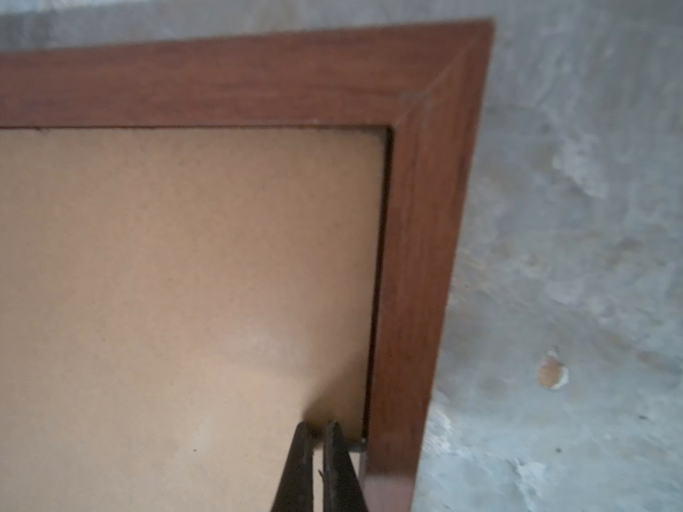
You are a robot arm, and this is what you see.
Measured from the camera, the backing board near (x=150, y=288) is 9.1 centimetres away.
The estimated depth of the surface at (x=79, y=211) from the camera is 8.7 centimetres.
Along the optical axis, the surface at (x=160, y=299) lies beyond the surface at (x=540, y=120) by 2.4 centimetres.
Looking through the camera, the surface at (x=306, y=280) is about 8.1 centimetres away.
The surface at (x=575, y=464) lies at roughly 8.8 centimetres from the camera.
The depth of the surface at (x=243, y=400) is 9.8 centimetres.
